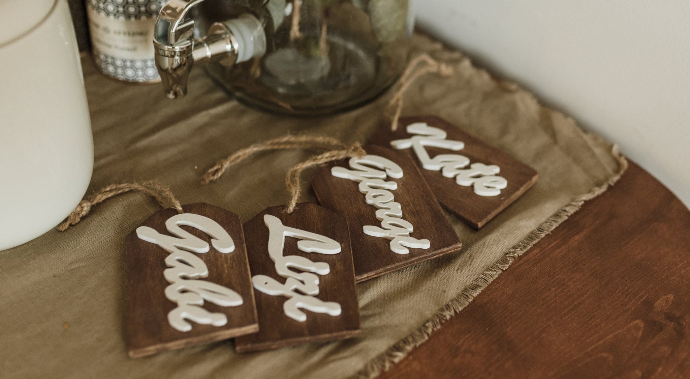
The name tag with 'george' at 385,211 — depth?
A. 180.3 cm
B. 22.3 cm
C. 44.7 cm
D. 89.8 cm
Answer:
C.
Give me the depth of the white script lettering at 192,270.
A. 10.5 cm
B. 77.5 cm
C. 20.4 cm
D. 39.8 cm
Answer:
D.
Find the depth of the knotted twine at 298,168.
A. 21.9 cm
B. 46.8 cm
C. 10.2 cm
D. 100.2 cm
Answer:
B.
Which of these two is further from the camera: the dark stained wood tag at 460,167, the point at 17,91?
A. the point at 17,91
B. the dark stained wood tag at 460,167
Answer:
B.
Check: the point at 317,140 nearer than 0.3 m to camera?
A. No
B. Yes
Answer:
A.
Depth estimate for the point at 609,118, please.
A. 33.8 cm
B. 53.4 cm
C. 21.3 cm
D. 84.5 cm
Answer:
B.
